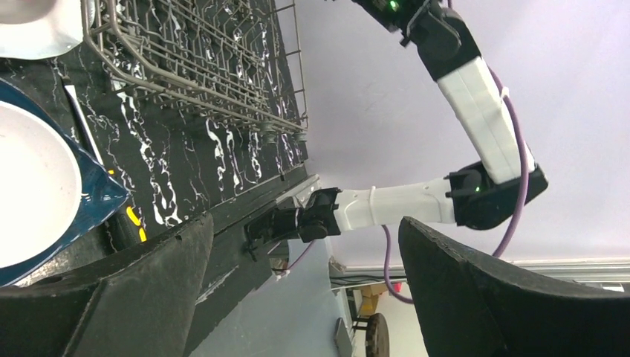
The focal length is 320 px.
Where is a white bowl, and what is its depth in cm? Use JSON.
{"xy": [40, 178], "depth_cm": 23.1}
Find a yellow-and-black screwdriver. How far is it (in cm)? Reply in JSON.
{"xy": [125, 228], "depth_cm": 32.5}
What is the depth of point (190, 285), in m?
0.121
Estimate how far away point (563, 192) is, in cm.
69.6
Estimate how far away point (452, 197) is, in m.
0.479
